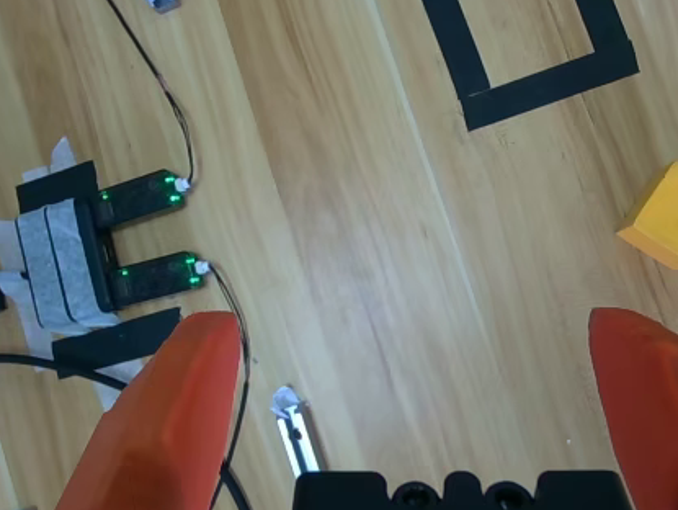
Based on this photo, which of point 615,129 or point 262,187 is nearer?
point 615,129

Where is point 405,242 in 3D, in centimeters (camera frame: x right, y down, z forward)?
(4.0, -0.7, 37.6)

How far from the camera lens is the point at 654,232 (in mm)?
311

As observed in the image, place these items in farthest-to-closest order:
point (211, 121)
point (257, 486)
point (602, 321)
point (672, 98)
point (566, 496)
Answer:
point (211, 121) > point (257, 486) > point (672, 98) > point (602, 321) > point (566, 496)

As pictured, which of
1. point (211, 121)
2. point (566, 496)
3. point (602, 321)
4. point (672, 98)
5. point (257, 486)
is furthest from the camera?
point (211, 121)

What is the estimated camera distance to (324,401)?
1.239 feet

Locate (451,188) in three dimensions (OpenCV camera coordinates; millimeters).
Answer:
(66, -38, 373)

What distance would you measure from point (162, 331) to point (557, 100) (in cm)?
27.4

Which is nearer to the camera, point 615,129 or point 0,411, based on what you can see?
point 615,129

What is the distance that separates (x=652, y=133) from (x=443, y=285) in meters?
0.146

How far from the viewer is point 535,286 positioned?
358 mm

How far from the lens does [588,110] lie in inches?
14.21

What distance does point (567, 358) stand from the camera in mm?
351

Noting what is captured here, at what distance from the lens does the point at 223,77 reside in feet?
1.341

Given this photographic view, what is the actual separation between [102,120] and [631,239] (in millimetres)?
329

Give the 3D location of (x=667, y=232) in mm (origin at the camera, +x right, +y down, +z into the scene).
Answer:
(165, -11, 310)

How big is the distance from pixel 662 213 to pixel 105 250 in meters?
0.320

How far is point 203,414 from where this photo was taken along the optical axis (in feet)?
0.395

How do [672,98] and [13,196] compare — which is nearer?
[672,98]

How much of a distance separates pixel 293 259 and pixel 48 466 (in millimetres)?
206

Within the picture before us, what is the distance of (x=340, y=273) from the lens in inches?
15.06

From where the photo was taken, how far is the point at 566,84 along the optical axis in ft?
1.197

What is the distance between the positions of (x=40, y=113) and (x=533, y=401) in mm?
358
